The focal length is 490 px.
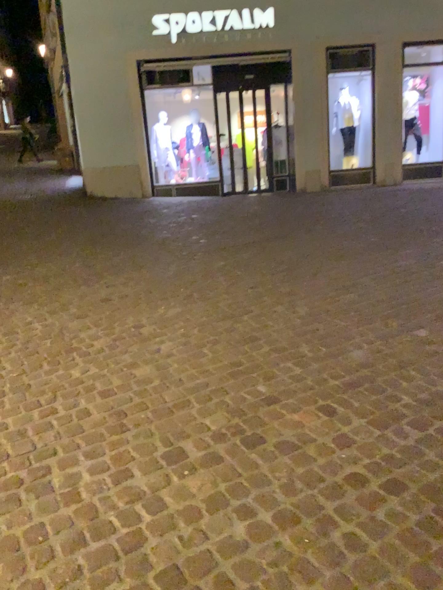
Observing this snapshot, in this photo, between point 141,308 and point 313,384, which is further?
point 141,308

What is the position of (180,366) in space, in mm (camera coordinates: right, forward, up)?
(-231, 2791, -445)

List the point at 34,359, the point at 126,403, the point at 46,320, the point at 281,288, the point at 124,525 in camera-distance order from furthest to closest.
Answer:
the point at 281,288
the point at 46,320
the point at 34,359
the point at 126,403
the point at 124,525

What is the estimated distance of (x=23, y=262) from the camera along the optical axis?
4980mm

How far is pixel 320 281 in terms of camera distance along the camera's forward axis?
13.8ft

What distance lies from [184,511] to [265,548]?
1.06ft

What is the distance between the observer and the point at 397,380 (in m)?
2.60

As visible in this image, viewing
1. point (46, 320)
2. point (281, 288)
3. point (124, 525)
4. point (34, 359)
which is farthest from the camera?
point (281, 288)

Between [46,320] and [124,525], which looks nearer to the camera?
[124,525]

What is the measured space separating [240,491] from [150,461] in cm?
41

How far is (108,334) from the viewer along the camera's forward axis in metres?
3.24

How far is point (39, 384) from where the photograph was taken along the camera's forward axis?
2658mm

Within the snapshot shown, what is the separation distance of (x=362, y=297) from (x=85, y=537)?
275 centimetres

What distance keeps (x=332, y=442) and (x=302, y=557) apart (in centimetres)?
63

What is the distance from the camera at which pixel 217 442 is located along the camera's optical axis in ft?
6.98

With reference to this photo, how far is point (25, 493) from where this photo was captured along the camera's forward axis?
73.4 inches

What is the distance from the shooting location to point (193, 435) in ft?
7.15

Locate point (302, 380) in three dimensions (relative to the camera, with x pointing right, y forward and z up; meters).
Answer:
(0.44, 2.63, -0.49)

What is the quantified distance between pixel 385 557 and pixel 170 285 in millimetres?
2938

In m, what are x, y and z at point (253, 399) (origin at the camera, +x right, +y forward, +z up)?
(0.17, 2.46, -0.56)

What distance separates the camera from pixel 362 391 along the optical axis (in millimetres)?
2500

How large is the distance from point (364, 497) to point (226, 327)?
5.44 ft
